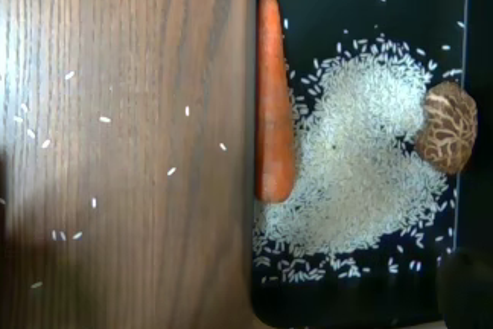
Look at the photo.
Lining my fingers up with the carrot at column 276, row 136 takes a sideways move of 0.043 m to the right.
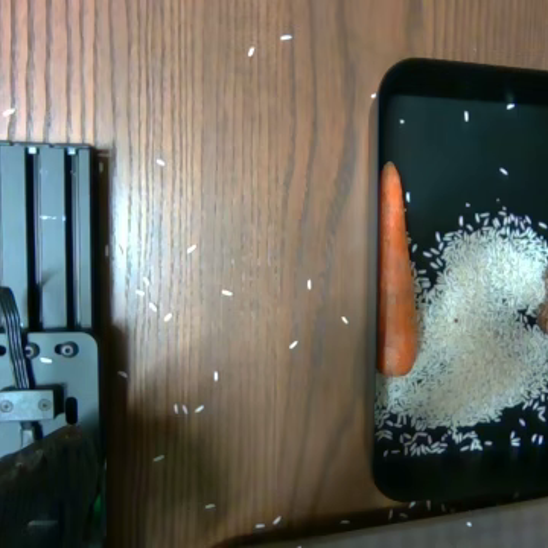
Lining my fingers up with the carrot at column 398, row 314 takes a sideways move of 0.043 m to the right.
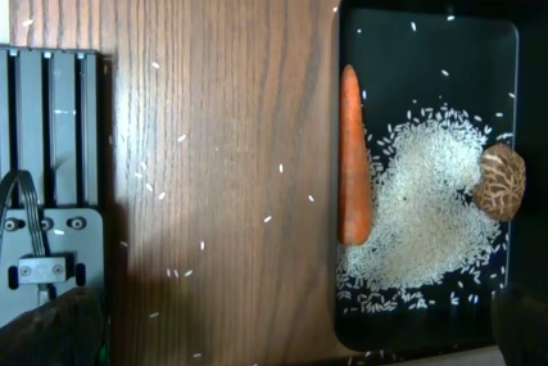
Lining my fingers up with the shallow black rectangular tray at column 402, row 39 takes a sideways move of 0.083 m to the right.
